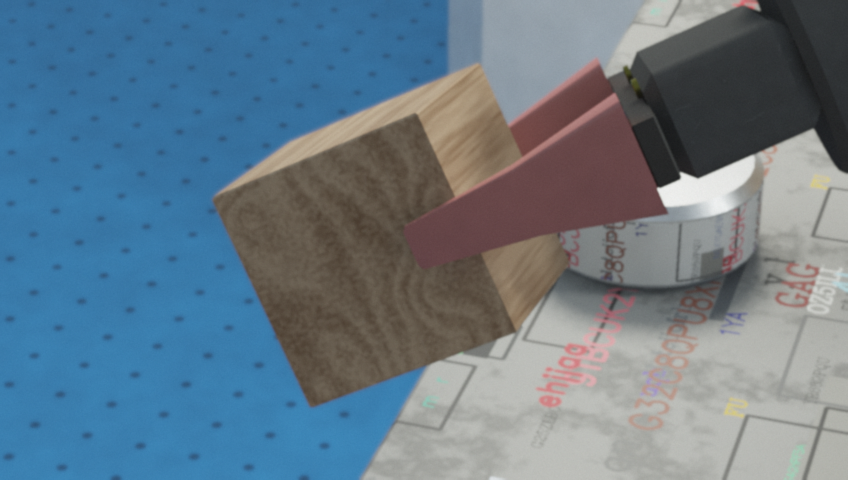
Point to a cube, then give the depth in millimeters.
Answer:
[357,247], 550 millimeters

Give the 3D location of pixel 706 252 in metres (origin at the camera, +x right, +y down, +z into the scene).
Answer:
(0.101, 0.004, 0.828)

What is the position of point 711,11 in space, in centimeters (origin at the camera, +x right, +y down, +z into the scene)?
(12.9, -10.3, 104.6)

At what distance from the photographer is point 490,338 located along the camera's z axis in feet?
1.793

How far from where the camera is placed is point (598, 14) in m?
2.092

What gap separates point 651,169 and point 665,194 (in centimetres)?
31.0

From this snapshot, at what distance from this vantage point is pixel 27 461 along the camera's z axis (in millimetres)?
2304

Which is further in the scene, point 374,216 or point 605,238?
point 605,238

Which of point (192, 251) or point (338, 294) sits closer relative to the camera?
point (338, 294)

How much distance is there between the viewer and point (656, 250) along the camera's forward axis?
32.39 inches

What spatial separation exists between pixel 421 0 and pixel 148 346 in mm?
947

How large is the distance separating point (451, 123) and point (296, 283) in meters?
0.053

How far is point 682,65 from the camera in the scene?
53.8 cm

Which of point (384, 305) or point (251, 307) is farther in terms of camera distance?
point (251, 307)

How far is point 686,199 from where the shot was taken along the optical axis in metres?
0.823

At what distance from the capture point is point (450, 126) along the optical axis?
553 millimetres

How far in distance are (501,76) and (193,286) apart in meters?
0.568

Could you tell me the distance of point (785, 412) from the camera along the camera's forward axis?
0.769 meters
